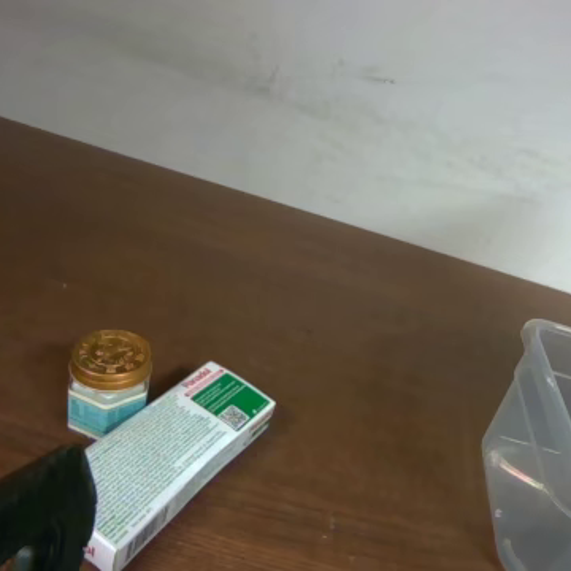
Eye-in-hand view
Pushing the gold lid from its left side in the image, would it travel toward the middle or the edge of the photo? Format: JSON Answer: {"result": "the middle"}
If the gold lid slid a bit leftward in the camera's view, would the room between it and the gripper become smaller or larger? Format: JSON Answer: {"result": "larger"}
Would panning the wrist camera slightly left bring the box at x=157, y=459 nearer the image centre? Format: JSON Answer: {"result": "yes"}
